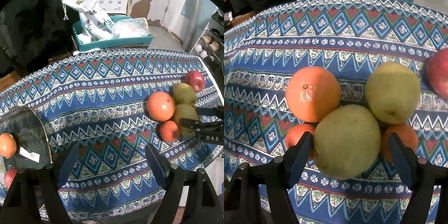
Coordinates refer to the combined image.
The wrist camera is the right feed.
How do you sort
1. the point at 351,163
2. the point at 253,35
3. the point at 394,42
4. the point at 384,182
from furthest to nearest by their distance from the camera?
the point at 253,35, the point at 394,42, the point at 384,182, the point at 351,163

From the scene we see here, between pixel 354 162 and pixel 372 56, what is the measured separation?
150 mm

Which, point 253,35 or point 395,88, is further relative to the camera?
point 253,35

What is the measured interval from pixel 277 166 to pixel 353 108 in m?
0.08

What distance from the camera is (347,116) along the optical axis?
0.11 metres

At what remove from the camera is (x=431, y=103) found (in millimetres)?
150

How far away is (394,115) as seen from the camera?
0.11 metres

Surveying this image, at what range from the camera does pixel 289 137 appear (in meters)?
0.14

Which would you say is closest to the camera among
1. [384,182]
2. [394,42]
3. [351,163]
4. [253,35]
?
[351,163]

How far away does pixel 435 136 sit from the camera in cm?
14.1

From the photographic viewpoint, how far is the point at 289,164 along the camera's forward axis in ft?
0.25

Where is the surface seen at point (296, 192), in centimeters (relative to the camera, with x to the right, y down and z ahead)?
(-5.8, 11.4, 15.2)

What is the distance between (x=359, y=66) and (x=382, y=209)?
204mm

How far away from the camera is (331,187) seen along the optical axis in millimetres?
150

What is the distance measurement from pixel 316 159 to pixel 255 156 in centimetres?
13.5

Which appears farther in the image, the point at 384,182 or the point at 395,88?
the point at 384,182

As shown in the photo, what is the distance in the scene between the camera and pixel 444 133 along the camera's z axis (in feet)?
0.45

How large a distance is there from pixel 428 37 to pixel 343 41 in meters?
0.15

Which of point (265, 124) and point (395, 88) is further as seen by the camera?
point (265, 124)

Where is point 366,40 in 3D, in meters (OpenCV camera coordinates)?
(0.046, -0.112, 0.178)

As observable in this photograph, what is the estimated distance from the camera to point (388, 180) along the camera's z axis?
14.2 centimetres

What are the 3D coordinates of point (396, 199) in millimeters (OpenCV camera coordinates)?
(76, 120, 130)

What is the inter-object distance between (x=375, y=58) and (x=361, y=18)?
82 millimetres
